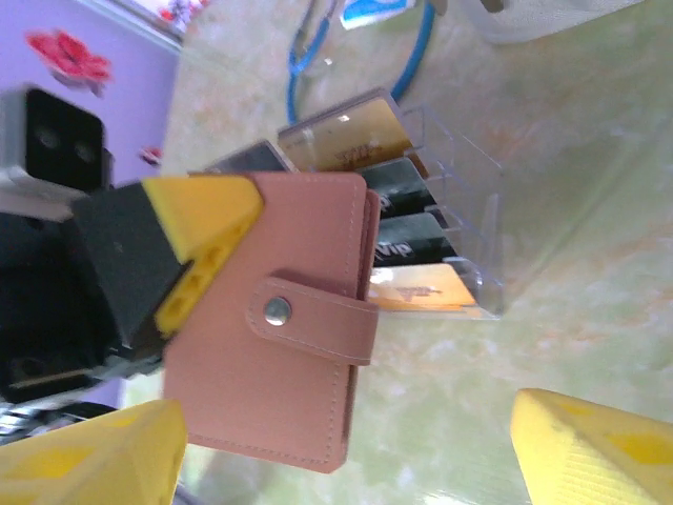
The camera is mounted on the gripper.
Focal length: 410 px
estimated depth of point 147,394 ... 58.0 cm
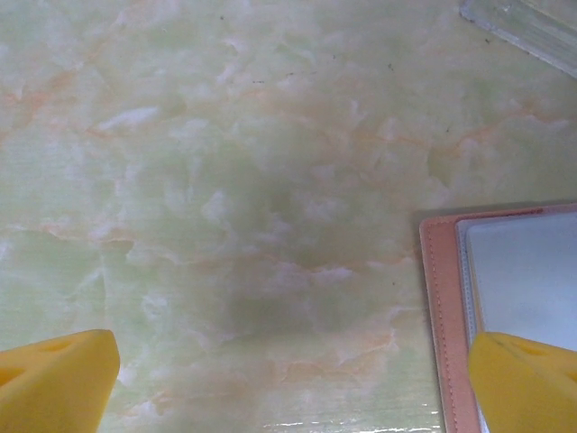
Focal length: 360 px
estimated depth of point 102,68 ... 17.8 cm
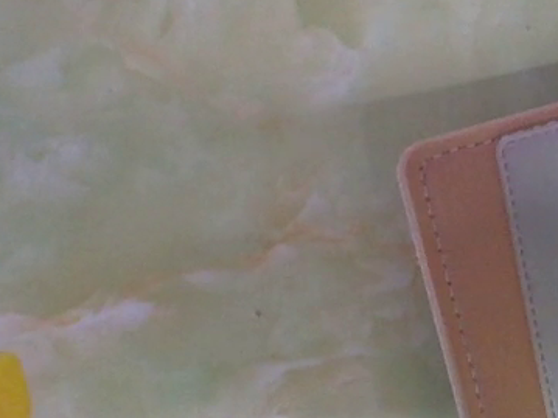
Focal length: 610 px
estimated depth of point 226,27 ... 11.3 cm
